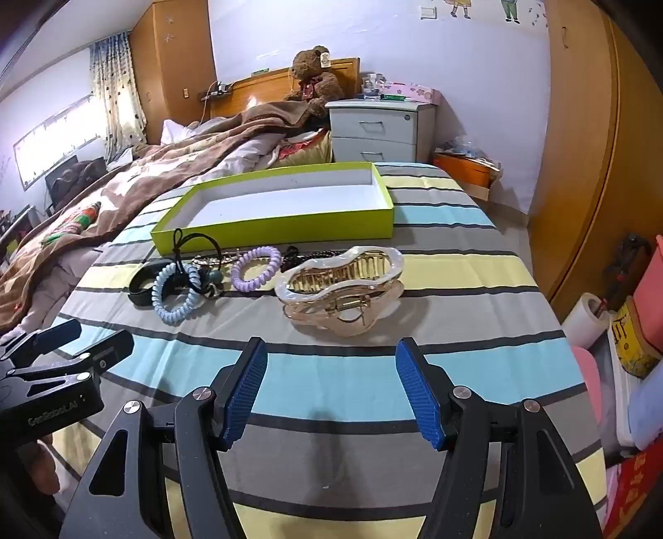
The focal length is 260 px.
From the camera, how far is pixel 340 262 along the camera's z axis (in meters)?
0.18

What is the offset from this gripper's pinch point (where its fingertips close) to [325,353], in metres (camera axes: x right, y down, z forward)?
(-0.003, 0.012, 0.030)

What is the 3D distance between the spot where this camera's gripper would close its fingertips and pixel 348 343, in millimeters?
37

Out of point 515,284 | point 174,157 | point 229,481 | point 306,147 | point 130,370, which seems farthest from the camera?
point 174,157

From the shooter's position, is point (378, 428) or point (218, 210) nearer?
point (378, 428)

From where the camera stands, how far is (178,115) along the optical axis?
1516mm

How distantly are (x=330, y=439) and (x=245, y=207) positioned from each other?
29.5 cm

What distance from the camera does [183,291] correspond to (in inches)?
8.43

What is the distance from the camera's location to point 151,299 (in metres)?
0.20

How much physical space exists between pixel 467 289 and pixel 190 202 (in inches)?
14.57

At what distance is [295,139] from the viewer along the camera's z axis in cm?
98.5

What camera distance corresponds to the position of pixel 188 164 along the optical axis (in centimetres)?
84.4

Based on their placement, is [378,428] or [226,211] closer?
[378,428]

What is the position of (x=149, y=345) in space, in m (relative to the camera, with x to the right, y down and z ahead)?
(-0.149, 0.055, 0.169)

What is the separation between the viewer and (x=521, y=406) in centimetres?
6.0

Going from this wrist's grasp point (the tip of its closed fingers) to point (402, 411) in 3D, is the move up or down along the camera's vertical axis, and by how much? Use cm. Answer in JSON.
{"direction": "down", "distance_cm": 3.8}

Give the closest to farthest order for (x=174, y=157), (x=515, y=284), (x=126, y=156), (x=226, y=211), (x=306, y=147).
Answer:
1. (x=515, y=284)
2. (x=226, y=211)
3. (x=306, y=147)
4. (x=174, y=157)
5. (x=126, y=156)

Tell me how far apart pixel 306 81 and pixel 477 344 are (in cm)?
137.3

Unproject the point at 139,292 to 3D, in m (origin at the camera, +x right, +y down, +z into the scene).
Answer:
(-0.183, 0.014, 0.195)

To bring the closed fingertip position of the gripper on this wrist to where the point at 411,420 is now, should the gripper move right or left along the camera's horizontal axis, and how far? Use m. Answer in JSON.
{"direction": "right", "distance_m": 0.044}

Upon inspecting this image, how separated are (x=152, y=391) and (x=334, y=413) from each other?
0.13 meters

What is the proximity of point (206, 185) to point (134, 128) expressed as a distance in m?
2.59

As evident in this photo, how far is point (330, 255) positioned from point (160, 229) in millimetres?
217

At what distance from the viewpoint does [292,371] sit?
0.15 metres

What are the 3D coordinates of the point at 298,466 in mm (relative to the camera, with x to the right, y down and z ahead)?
(-16, 99, 107)

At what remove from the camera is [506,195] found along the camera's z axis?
1109mm

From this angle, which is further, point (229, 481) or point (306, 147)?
point (306, 147)
